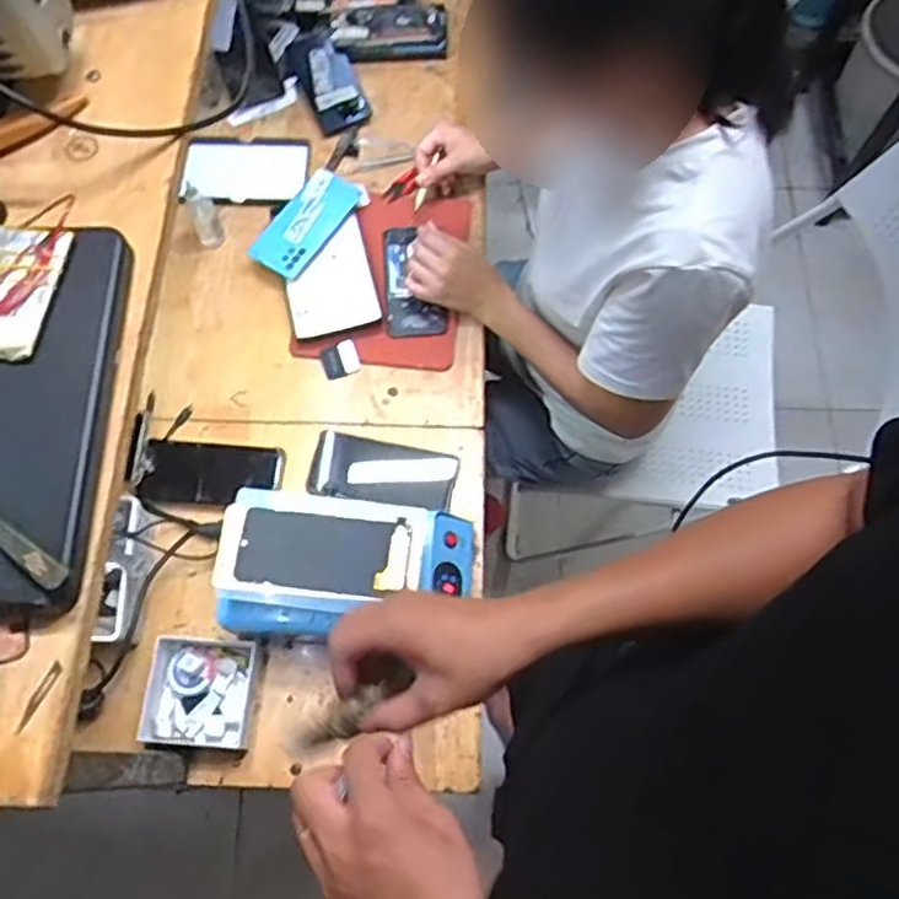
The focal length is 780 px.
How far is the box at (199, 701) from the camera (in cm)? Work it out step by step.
Opposite edges: (144, 693), (255, 693)
True size: about 11.5 cm
Size in pixels = 255 - 144 = 111 px
Depth = focal length * true size / size in pixels = 780 * 11.5 / 111 = 80.8 cm
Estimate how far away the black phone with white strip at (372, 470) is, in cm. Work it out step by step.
Opposite edges: (312, 460), (452, 489)
True size: about 16.8 cm
Size in pixels = sqrt((452 - 312)^2 + (489 - 460)^2) = 143 px
Depth = focal length * true size / size in pixels = 780 * 16.8 / 143 = 91.6 cm
